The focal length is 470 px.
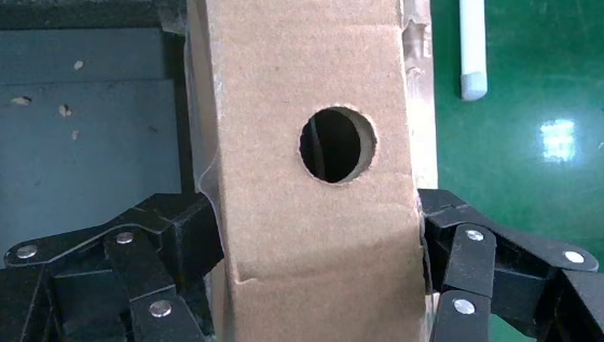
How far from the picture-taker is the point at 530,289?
11.1 centimetres

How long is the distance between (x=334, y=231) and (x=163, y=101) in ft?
0.998

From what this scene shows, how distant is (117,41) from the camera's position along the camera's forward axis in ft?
1.162

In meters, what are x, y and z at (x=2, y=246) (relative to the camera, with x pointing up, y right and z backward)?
(-0.061, -0.243, -0.370)

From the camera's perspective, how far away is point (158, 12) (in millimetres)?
317

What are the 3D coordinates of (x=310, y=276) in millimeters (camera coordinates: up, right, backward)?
(-27, 2, -122)

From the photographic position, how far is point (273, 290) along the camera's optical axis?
0.120 meters

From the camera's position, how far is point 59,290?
100mm

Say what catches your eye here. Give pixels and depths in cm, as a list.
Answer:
- cardboard box [305, 55]: 12.1 cm

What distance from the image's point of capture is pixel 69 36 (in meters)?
0.343

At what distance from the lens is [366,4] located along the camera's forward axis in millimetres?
125

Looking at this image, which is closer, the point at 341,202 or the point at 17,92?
the point at 341,202

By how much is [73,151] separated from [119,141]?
3.7 cm

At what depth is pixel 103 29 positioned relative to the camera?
34.9 centimetres

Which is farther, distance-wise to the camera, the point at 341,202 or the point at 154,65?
the point at 154,65

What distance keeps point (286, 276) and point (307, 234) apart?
12 millimetres

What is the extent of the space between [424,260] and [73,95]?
1.102 feet
